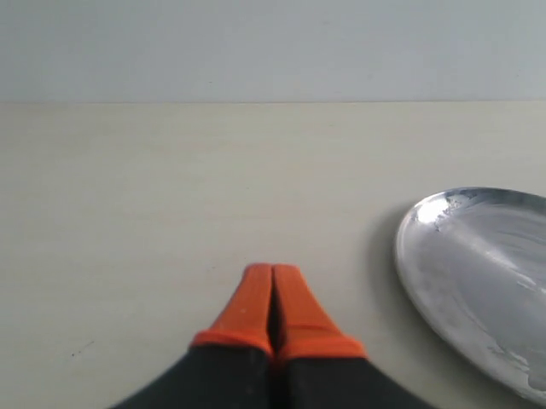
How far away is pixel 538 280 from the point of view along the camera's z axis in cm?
38.5

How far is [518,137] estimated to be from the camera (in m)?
0.603

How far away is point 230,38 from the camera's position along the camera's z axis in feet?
1.984

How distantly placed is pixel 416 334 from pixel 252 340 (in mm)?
296

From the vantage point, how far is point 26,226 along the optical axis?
41.8cm

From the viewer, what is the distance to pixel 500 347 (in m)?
0.328

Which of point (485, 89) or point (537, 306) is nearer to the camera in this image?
point (537, 306)

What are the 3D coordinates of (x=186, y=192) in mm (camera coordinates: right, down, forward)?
(-96, 8, 473)

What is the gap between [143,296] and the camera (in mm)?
354

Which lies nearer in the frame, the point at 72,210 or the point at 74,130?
the point at 72,210

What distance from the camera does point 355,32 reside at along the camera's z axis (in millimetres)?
618

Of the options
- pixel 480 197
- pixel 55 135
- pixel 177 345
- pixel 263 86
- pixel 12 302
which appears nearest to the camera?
pixel 177 345

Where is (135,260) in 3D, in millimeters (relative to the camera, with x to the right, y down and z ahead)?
(-125, 69, 386)

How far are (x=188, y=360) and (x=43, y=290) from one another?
1.116 ft

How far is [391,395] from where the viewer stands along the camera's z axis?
63 millimetres

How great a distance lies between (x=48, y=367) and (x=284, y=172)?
309mm

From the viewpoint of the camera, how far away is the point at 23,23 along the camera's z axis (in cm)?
56.4

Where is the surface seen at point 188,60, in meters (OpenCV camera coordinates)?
(-0.122, -0.183, 0.616)

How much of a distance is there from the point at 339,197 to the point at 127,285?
0.793 feet

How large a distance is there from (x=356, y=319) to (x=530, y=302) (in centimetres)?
15.6

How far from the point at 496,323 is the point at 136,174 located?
1.293ft

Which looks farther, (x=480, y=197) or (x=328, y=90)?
(x=328, y=90)

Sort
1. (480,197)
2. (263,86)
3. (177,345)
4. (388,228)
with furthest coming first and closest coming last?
(263,86) > (480,197) > (388,228) > (177,345)
